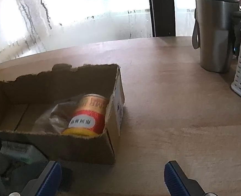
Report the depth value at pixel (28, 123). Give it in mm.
Approx. 276 millimeters
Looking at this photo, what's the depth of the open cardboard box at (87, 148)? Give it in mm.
Approx. 174 millimeters
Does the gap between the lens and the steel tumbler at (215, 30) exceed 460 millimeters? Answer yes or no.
No
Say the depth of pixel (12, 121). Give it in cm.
Approx. 28.6 centimeters
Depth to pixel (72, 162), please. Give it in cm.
Approx. 21.0 centimeters
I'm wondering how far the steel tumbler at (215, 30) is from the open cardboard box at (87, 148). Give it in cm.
Approx. 29.0 centimeters
